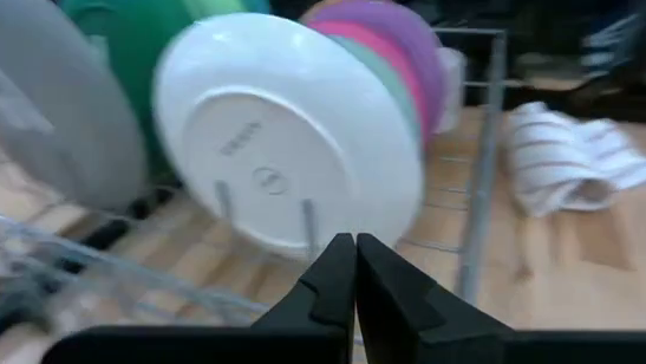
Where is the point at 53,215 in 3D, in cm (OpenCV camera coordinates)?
(-36.2, 4.5, 49.6)

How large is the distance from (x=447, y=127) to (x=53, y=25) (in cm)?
48.7

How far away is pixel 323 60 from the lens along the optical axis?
0.238 m

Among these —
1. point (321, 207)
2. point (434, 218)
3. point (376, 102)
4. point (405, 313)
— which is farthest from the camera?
point (434, 218)

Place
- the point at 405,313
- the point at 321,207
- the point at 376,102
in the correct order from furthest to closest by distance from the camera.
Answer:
1. the point at 321,207
2. the point at 376,102
3. the point at 405,313

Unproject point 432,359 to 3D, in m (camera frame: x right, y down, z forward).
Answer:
(0.016, 0.026, 0.055)

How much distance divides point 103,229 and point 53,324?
124 millimetres

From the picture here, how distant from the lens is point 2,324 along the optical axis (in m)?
0.361

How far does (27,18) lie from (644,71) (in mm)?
813

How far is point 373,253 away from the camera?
3.67 inches

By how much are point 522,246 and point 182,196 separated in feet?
1.439

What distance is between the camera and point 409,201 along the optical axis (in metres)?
0.272

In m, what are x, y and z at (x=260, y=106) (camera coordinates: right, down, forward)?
(-0.043, -0.051, 0.260)

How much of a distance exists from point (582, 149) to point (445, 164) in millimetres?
163

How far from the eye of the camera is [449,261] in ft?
1.328

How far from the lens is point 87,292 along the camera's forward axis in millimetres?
394

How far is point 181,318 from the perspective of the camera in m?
0.364

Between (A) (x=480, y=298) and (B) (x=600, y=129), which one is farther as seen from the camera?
(B) (x=600, y=129)

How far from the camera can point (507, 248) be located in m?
0.412

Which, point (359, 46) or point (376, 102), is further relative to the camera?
point (359, 46)

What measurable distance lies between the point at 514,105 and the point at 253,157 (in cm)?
55.4

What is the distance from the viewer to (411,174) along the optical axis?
0.849 ft
